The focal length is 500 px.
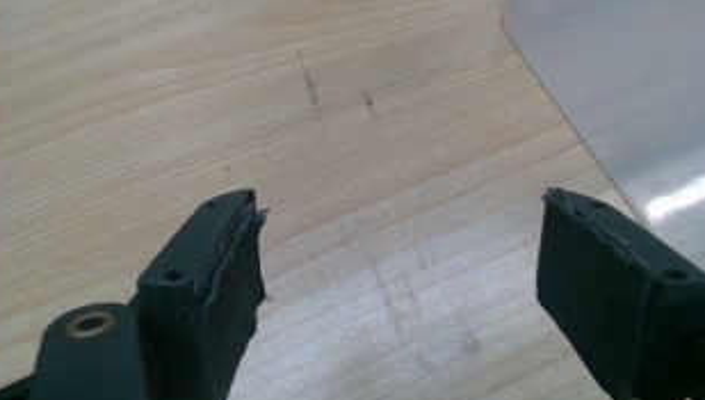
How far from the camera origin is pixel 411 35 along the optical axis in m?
0.217

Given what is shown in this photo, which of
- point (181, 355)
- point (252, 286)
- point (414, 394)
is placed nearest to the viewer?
point (181, 355)

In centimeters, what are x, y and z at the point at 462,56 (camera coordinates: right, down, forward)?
(4.6, -6.1, 20.9)

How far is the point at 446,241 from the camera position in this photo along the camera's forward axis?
17.8 cm

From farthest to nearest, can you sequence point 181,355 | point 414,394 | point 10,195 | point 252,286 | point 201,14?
point 201,14, point 10,195, point 414,394, point 252,286, point 181,355

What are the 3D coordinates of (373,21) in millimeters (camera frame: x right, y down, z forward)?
(9, -80, 223)

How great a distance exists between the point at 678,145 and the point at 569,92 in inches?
1.92

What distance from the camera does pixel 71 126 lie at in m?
0.223

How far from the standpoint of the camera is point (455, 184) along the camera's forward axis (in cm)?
18.6

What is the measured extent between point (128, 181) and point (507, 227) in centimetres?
15.3

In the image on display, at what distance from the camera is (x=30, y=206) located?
0.209 metres

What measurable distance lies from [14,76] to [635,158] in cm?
27.4

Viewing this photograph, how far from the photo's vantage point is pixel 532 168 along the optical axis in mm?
184

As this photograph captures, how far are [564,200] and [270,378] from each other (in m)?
0.115

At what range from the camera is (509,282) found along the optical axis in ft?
0.555

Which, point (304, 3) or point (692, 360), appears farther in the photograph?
point (304, 3)

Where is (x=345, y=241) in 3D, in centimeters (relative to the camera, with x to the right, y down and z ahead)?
(-0.3, 1.5, 18.3)

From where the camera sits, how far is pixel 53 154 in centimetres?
21.8

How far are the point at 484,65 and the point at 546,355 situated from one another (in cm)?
11.6

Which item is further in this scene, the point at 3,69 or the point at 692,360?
the point at 3,69

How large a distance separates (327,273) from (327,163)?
0.045 meters

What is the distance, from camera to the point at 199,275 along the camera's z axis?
0.072 metres

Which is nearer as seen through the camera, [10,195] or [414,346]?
[414,346]
